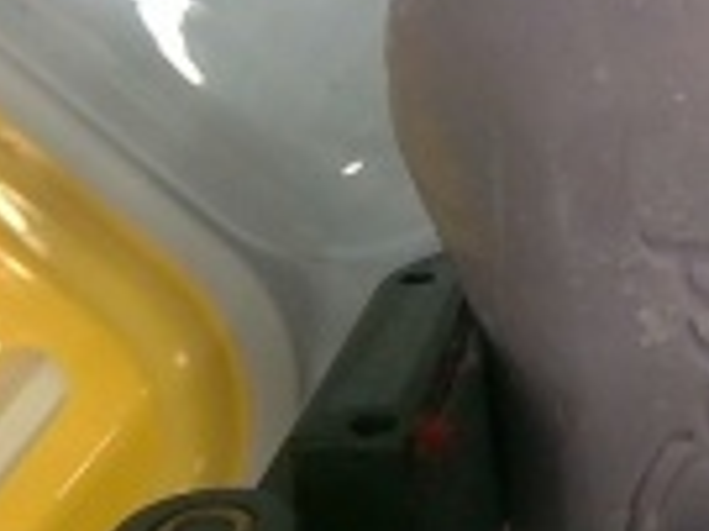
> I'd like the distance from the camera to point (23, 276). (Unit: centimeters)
15.7cm.
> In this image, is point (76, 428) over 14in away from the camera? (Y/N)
N.
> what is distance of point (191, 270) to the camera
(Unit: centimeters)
15.1cm.
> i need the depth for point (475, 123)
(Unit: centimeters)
6.9cm.
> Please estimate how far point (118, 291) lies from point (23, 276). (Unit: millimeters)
15mm.
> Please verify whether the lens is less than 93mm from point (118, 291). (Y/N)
N.
